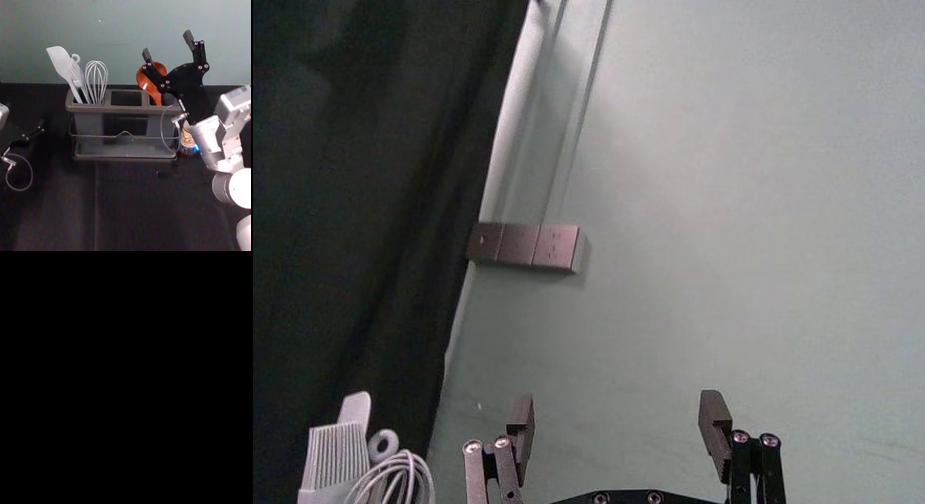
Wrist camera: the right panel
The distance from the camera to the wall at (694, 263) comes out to 74.2 cm.
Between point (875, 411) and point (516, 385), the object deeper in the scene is point (516, 385).
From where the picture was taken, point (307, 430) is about 70.9 cm away.
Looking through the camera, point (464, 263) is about 90.1 cm away.
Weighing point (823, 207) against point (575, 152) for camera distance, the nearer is point (823, 207).
